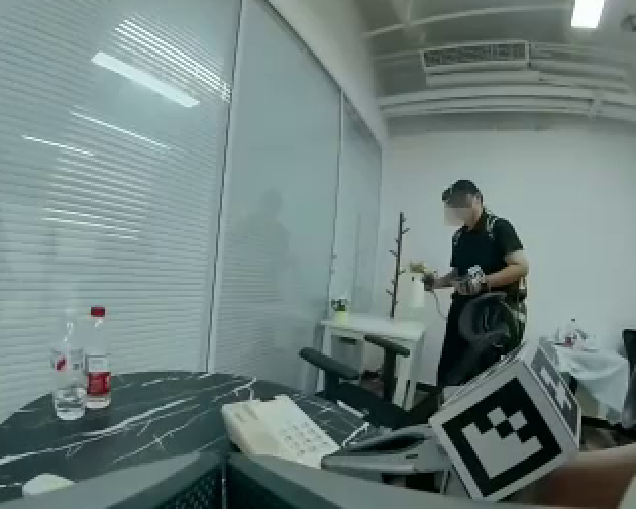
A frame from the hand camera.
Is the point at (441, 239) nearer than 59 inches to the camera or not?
no

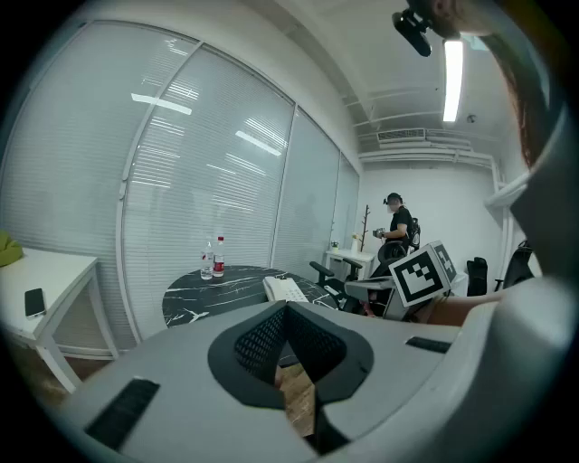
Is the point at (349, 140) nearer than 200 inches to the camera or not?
yes

